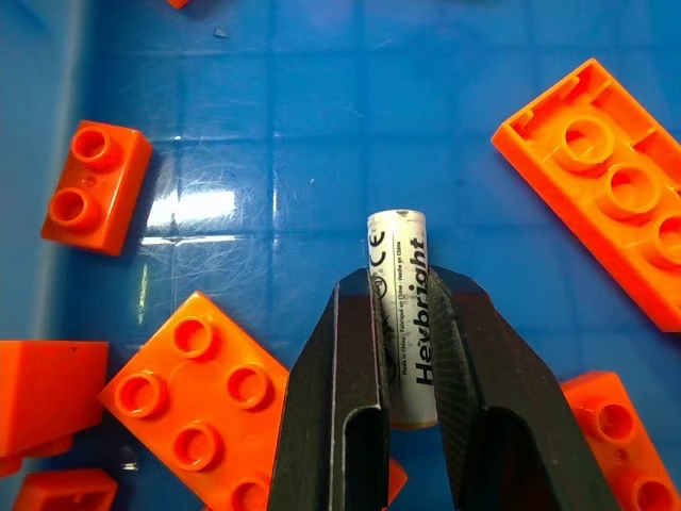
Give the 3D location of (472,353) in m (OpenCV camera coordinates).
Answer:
(0.022, 0.016, 0.066)

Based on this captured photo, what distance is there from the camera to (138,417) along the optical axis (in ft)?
0.289

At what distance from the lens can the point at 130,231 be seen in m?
0.108

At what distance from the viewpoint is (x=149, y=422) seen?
3.50 inches

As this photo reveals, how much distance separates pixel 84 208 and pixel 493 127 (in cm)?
10.8

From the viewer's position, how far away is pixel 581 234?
0.106m

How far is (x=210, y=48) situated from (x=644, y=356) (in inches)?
5.69

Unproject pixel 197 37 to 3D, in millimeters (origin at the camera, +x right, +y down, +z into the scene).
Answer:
(-41, -65, 123)

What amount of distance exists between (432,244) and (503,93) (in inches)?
2.02

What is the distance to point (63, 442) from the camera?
0.289ft

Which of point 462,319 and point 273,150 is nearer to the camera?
point 462,319

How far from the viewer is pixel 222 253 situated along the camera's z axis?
108 mm

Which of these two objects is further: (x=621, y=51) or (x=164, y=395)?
(x=621, y=51)

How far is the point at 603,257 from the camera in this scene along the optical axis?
0.104 metres

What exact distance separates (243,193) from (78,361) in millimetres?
55

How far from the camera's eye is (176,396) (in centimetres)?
9.0

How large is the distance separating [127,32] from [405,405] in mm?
127

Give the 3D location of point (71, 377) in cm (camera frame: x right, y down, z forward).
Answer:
(-5.6, 2.6, 8.7)

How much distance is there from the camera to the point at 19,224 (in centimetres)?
10.1

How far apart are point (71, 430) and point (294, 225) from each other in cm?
6.8
